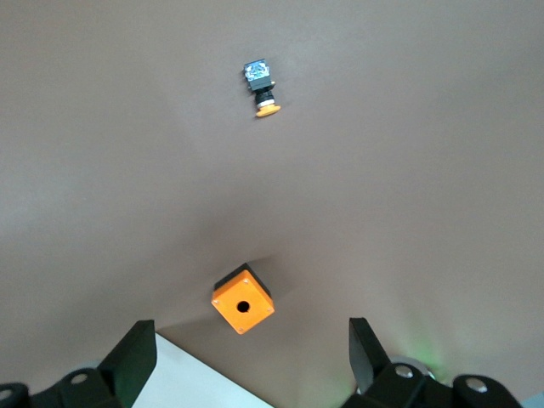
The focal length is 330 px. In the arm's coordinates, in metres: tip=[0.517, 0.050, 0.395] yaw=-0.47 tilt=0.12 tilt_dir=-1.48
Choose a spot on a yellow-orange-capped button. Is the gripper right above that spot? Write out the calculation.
Yellow-orange-capped button: pixel (261, 85)
Spot straight below the gripper: (249, 189)
Gap right in the picture ≈ 0.022 m
Gap up in the picture ≈ 0.162 m
Picture right, in the arm's axes = (cos(yaw), sin(yaw)) = (cos(-0.47), sin(-0.47)) = (0.892, -0.453)
Picture up, in the arm's axes = (-sin(yaw), cos(yaw)) = (0.453, 0.892)
Move = gap right × picture right + gap up × picture up = 0.022 × (0.892, -0.453) + 0.162 × (0.453, 0.892) = (0.093, 0.135) m
Target = tip + move = (0.517, 0.050) + (0.093, 0.135) = (0.610, 0.185) m
Length of the move = √(0.093² + 0.135²) = 0.164 m
Lined up (within 0.02 m)? 0.164 ≥ 0.02, so no
